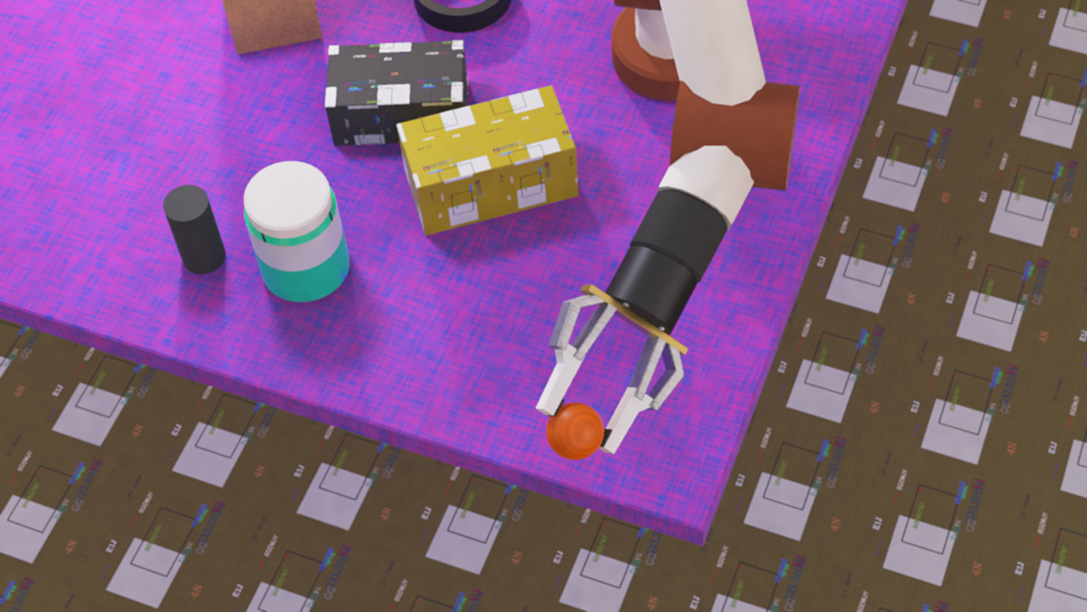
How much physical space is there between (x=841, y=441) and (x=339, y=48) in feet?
3.309

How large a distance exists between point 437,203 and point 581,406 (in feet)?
0.984

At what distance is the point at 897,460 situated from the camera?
7.856 feet

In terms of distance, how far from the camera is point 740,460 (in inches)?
94.69

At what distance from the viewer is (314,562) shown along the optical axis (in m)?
2.354

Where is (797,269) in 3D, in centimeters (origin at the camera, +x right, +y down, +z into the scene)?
(21.6, -3.1, 159.7)

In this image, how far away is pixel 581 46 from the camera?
1.746 m

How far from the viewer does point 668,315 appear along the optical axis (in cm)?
139.0

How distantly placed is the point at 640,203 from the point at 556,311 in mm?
134

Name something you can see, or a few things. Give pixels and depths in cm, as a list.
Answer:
- box [391, 88]: 165.5 cm
- ball [574, 431]: 136.5 cm

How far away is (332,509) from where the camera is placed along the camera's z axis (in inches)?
94.26

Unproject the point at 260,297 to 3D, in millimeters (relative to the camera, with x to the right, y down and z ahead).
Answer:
(-242, -7, 1607)

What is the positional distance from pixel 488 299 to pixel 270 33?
35.6 cm

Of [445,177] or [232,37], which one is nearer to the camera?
[445,177]

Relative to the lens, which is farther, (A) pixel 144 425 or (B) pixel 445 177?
(A) pixel 144 425

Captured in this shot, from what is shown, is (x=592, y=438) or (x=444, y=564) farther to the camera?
(x=444, y=564)

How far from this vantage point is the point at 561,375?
1.376 meters

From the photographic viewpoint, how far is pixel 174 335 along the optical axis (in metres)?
1.590
